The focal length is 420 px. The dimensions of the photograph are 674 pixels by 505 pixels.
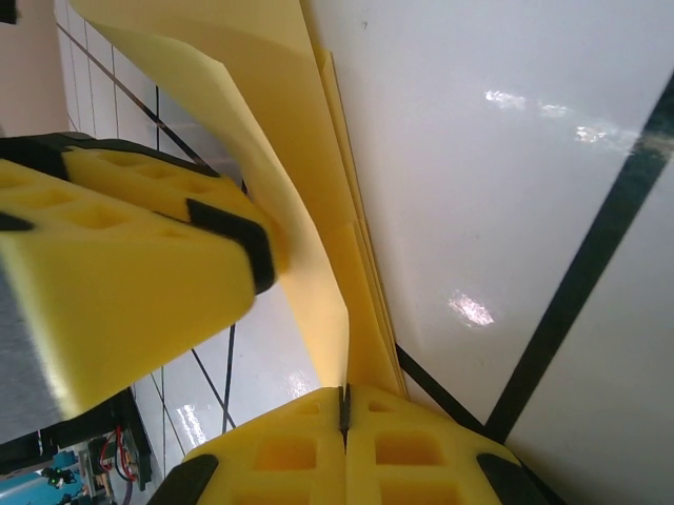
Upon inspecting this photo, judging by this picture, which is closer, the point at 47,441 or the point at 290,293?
the point at 290,293

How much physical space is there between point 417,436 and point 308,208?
0.049 meters

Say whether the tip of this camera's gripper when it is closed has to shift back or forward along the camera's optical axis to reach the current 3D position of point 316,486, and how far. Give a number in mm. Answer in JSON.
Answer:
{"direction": "back", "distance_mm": 37}

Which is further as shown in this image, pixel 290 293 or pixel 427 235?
pixel 290 293

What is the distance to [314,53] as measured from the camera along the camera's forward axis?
93mm

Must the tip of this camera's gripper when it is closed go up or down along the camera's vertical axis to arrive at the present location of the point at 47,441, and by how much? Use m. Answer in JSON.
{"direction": "down", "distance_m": 0.142}

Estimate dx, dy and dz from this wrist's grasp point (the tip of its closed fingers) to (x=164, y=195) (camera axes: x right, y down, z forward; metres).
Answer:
(-0.043, -0.049, 0.006)

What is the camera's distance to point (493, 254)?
6.5 centimetres

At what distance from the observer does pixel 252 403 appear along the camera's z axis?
0.518ft

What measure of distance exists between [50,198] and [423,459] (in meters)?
0.086

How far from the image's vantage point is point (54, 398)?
0.073 meters

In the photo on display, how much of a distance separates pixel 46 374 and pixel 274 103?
2.61 inches

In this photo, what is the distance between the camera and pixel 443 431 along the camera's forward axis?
6.9 centimetres

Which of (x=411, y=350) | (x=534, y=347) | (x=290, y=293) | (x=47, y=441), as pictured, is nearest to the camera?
(x=534, y=347)

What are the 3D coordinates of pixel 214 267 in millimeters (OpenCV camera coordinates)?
(-23, 2, 80)

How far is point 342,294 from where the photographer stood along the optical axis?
8.9cm

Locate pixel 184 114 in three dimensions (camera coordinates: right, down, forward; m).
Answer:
(-0.062, -0.058, 0.168)

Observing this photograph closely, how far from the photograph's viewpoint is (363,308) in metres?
0.086

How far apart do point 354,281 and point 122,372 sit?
0.047 metres

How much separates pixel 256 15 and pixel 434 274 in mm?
68

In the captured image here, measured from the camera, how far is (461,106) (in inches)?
2.56

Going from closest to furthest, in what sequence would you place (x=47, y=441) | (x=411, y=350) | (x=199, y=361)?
(x=411, y=350) < (x=199, y=361) < (x=47, y=441)

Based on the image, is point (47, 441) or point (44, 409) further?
point (47, 441)

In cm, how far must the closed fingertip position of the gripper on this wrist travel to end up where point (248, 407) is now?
8.3

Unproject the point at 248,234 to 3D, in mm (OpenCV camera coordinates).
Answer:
(-20, -5, 94)

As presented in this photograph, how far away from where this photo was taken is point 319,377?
0.356 feet
